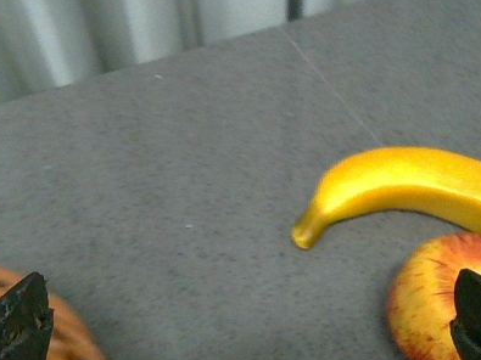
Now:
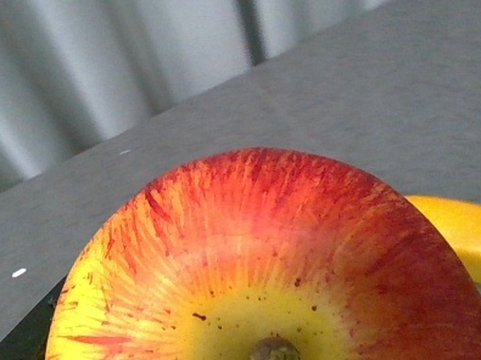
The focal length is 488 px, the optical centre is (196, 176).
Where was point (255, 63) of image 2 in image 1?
[290, 18]
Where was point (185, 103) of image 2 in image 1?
[220, 43]
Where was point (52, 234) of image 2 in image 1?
[83, 138]
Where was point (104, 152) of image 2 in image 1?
[137, 74]
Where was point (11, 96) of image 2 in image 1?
[62, 0]
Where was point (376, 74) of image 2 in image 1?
[404, 48]
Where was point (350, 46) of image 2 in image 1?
[382, 19]
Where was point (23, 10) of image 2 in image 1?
out of view
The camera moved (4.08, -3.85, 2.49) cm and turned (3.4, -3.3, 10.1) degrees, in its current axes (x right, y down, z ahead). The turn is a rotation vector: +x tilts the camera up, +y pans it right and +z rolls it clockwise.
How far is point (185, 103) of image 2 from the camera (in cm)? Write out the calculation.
Match in image 1: (220, 43)
Lens distortion: small
Without the rotation = (220, 43) rotated by (-3.4, 3.3, -10.1) degrees = (227, 69)
Parallax in x = 227 - 185 = 42 px
Pixels from centre = 227 - 196 = 31 px
Depth = (focal length · move right - pixels from centre · move ahead) / parallax = (488 · 4.08 - 31 · 2.49) / 42 = (1991.04 - 77.19) / 42 = 1913.85 / 42 = 45.6 cm
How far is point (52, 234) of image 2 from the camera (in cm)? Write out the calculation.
Match in image 1: (83, 138)
Lens distortion: small
Without the rotation = (83, 138) rotated by (-3.4, 3.3, -10.1) degrees = (110, 185)
Parallax in x = 110 - 52 = 58 px
Pixels from centre = 110 - 196 = -86 px
Depth = (focal length · move right - pixels from centre · move ahead) / parallax = (488 · 4.08 - (-86) · 2.49) / 58 = (1991.04 - (-214.14)) / 58 = 2205.18 / 58 = 38.0 cm
